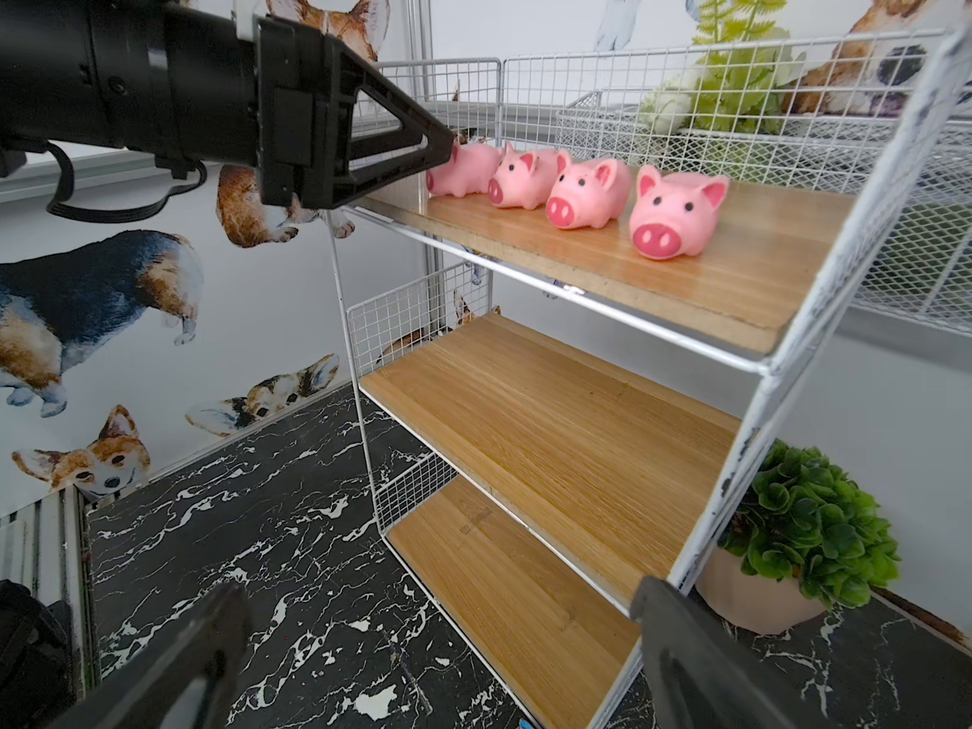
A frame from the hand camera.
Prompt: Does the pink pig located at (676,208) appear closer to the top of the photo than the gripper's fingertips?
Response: yes

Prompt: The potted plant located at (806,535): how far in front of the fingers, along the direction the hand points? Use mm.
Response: about 183 mm

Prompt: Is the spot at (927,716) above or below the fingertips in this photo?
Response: below

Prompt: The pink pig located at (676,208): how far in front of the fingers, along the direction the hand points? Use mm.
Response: about 106 mm

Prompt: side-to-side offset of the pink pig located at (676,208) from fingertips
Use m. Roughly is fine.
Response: right by 0.09 m

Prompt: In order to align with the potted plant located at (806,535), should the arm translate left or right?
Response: right

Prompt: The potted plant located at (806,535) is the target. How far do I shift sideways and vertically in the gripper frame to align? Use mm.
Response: right by 298 mm, then down by 176 mm

